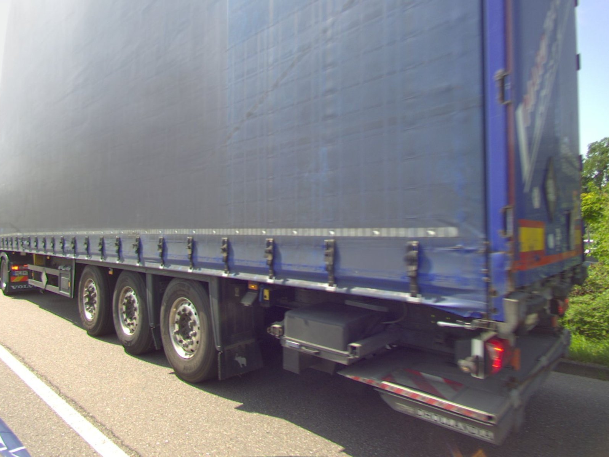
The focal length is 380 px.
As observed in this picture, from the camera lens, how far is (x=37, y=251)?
707cm

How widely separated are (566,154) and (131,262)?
415cm

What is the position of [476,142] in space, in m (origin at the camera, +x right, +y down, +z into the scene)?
(0.83, -0.41, 1.88)

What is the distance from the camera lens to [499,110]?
1.81 meters

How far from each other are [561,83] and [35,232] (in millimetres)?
8468

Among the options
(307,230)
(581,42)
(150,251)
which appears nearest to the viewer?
(581,42)

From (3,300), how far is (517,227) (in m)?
10.6

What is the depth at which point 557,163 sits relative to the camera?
65.6 inches

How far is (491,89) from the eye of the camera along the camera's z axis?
184 centimetres

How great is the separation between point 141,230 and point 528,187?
377 centimetres

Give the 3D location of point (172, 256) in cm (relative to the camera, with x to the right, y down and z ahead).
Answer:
(-129, 27, 365)

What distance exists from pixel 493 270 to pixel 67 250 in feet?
20.2

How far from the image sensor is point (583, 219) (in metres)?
1.60

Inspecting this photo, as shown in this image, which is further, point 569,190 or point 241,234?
point 241,234

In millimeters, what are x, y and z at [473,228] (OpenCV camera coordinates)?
(822, -1, 1894)

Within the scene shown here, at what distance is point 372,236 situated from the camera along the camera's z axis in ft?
7.38

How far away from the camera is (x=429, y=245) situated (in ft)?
6.65

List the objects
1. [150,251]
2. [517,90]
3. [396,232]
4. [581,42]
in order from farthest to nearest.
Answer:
[150,251]
[396,232]
[517,90]
[581,42]

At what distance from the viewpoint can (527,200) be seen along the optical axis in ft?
5.70

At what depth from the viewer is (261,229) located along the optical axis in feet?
9.51

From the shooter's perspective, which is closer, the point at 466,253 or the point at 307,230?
the point at 466,253

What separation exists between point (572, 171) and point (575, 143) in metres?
0.12
